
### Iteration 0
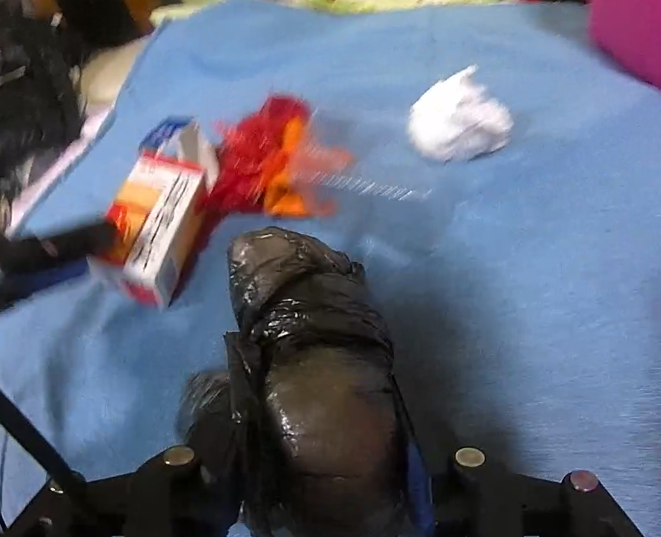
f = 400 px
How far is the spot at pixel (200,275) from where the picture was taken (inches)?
9.1

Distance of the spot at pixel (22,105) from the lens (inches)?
21.4

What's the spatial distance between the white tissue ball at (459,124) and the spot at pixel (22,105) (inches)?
31.1


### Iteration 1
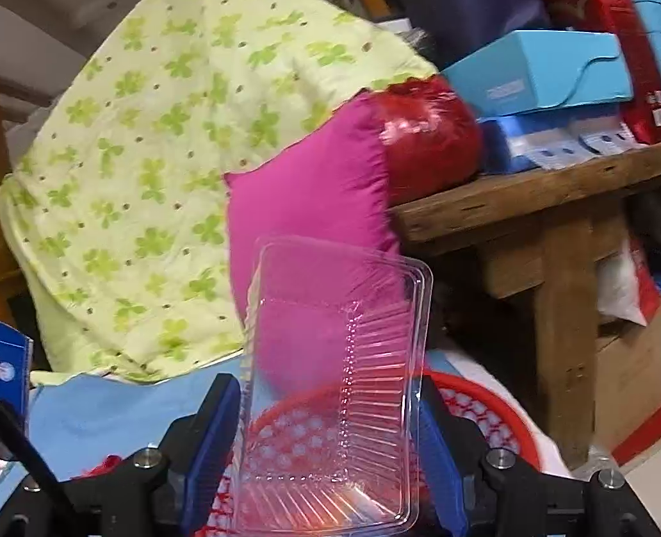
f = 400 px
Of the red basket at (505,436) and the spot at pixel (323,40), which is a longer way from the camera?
spot at pixel (323,40)


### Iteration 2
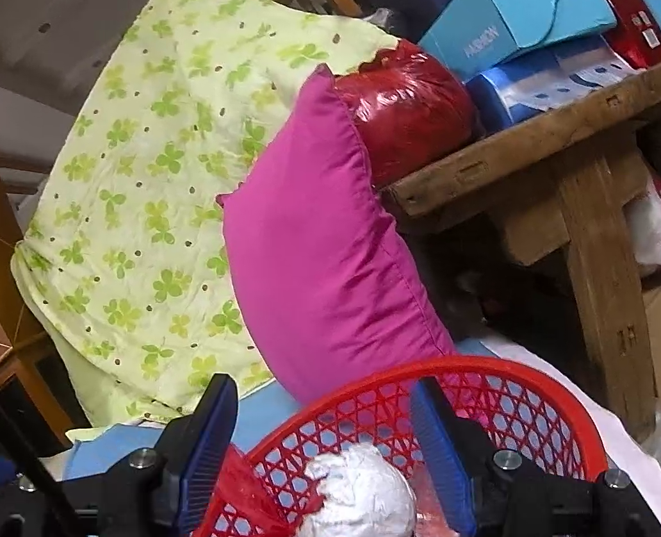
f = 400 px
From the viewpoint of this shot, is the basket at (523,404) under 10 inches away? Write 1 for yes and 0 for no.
1

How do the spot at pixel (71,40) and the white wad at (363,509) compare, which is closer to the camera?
white wad at (363,509)

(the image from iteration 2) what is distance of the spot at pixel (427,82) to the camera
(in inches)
16.1

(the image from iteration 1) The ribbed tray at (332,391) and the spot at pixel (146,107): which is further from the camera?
spot at pixel (146,107)


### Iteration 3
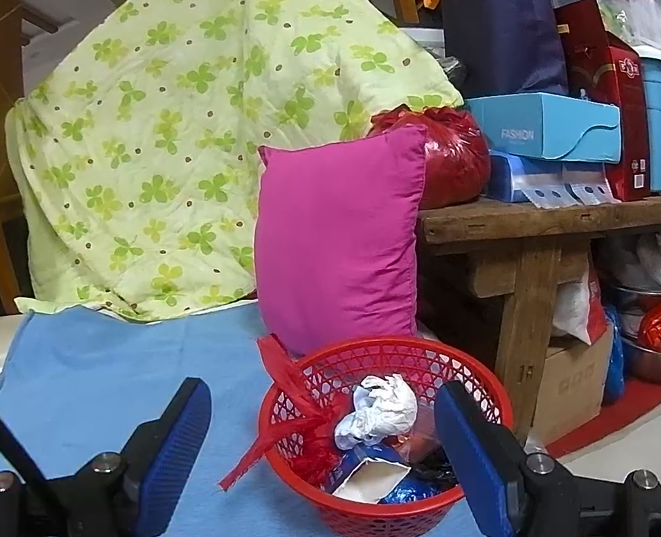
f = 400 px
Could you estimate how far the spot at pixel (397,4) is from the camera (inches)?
50.3

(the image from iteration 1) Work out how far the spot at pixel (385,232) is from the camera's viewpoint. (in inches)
15.0


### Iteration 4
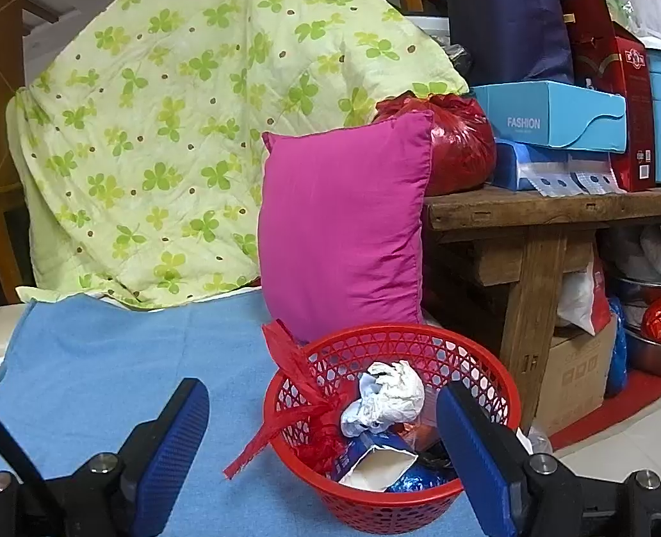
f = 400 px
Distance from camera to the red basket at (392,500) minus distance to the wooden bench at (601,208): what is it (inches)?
-12.9

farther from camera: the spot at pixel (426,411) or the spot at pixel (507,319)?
spot at pixel (507,319)

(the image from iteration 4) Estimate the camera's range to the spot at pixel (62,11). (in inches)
110.6

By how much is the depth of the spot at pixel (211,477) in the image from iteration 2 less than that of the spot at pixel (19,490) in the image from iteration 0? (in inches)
2.9

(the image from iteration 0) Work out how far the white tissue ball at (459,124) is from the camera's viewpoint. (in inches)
7.8

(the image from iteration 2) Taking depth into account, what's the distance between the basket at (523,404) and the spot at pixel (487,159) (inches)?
9.8

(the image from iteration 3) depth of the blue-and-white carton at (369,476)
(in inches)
11.6

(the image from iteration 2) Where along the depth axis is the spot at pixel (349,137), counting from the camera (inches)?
12.7

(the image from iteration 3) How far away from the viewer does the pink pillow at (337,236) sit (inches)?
21.1

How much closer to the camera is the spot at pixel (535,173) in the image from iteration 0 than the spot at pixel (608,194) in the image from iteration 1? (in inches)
10.7

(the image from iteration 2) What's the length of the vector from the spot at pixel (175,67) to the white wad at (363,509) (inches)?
53.6

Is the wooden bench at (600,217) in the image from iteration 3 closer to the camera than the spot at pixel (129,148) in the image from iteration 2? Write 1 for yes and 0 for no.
1

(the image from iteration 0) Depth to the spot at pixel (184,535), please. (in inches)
2.4

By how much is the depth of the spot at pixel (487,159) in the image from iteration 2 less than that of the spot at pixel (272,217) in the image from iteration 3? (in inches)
11.7

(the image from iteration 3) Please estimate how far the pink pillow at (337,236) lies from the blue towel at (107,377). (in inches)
22.2

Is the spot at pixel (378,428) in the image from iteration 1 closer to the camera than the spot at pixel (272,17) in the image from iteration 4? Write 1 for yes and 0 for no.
1

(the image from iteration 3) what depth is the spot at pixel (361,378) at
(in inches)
18.3

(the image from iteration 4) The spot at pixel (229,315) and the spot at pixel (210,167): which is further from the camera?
spot at pixel (210,167)

